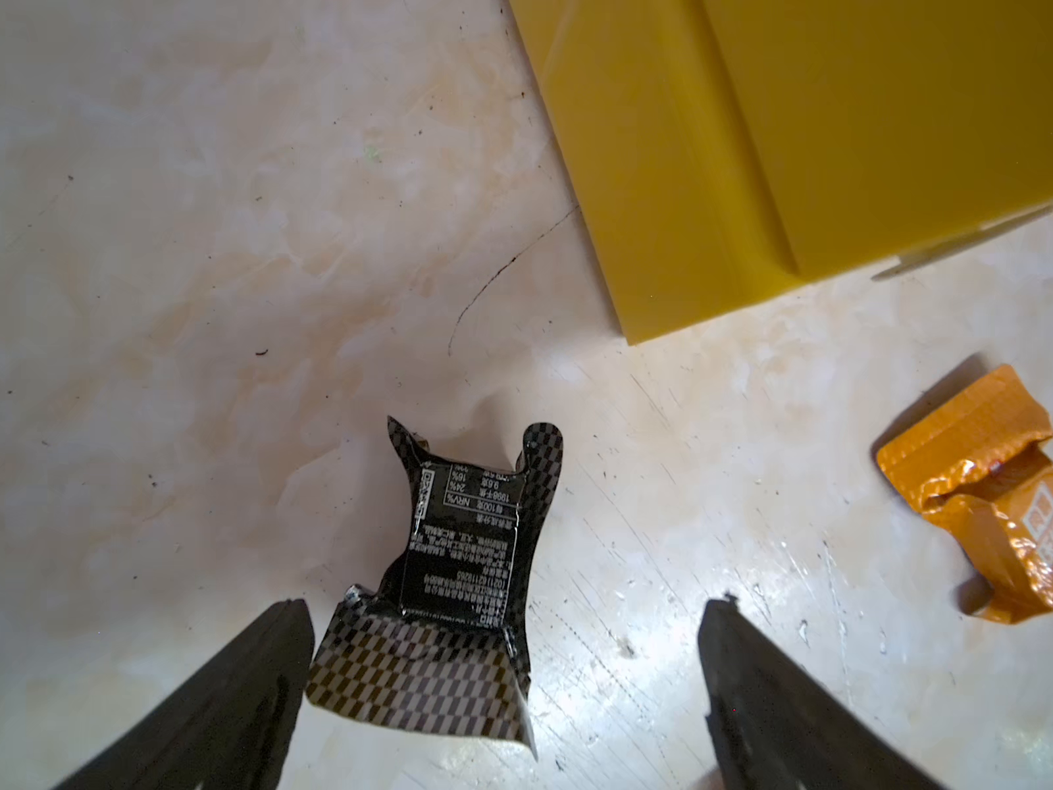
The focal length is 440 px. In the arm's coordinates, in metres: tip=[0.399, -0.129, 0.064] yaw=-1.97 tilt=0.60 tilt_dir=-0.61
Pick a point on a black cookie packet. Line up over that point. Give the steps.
Black cookie packet: at (421, 659)
Spot straight below the gripper: (478, 576)
Gap right in the image ≈ -0.016 m
Gap up in the image ≈ -0.020 m
Image right, in the arm's axes = (cos(yaw), sin(yaw)) = (cos(-1.97), sin(-1.97)) = (-0.389, -0.921)
Image up, in the arm's axes = (-sin(yaw), cos(yaw)) = (0.921, -0.389)
Move = gap right × image right + gap up × image up = -0.016 × (-0.389, -0.921) + (-0.020) × (0.921, -0.389) = (-0.012, 0.023) m
Target = tip + move = (0.399, -0.129) + (-0.012, 0.023) = (0.387, -0.106) m
Length of the move = √((-0.012)² + 0.023²) = 0.026 m
Lined up to begin with (within 0.02 m)? 0.026 ≥ 0.02, so no
